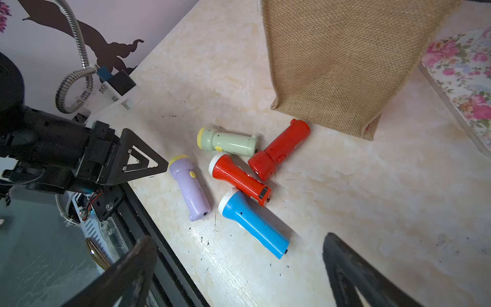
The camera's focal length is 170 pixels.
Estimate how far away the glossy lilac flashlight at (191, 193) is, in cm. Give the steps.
True size ≈ 12.1 cm
Edges: (176, 156), (201, 217)
Size in the image = sqrt((201 - 176)^2 + (217 - 156)^2) = 66 px
Distance from the camera = focal length * true size / size in the image = 170 * 12.1 / 66 = 31.2 cm
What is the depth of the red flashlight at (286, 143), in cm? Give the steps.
True size ≈ 12.2 cm
Edges: (255, 172), (307, 124)
Size in the image = sqrt((307 - 255)^2 + (172 - 124)^2) = 71 px
Distance from the camera = focal length * true size / size in the image = 170 * 12.2 / 71 = 29.2 cm
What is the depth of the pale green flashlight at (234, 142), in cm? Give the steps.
True size ≈ 11.9 cm
Edges: (197, 137), (256, 146)
Size in the image = sqrt((256 - 197)^2 + (146 - 137)^2) = 60 px
Distance from the camera = focal length * true size / size in the image = 170 * 11.9 / 60 = 33.7 cm
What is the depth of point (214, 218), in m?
0.320
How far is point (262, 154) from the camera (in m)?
0.300
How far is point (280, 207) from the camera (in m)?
0.294
